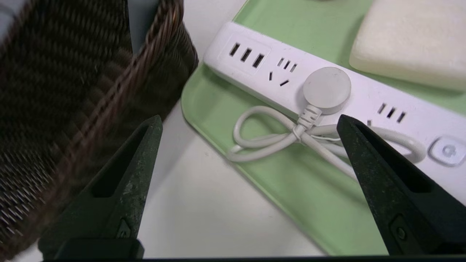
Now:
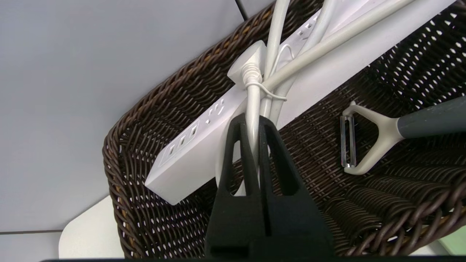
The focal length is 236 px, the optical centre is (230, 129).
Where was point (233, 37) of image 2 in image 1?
[14, 39]
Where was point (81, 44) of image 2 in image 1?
out of view
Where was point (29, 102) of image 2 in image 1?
out of view
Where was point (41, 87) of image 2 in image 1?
out of view
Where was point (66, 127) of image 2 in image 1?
out of view
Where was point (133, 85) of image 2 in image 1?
out of view
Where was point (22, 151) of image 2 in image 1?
out of view
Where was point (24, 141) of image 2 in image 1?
out of view
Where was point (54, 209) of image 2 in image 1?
out of view
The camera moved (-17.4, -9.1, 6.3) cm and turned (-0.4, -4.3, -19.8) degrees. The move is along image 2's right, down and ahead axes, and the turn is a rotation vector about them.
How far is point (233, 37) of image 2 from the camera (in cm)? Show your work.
Match in image 1: (14, 39)
Lens distortion: small
Without the rotation = (14, 39) rotated by (0.4, 4.3, 19.8) degrees = (84, -19)
Parallax in x = 84 - 233 = -149 px
Pixels from centre = 84 - 230 = -146 px
Depth = (focal length * move right - pixels from centre * move ahead) / parallax = (236 * (-17.4) - (-146) * 6.3) / (-149) = (-4106.4 - (-919.8)) / (-149) = -3186.6 / (-149) = 21.4 cm
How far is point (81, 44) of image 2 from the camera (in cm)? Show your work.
Match in image 1: out of view, so can't triangulate
Depth ≈ 16.7 cm
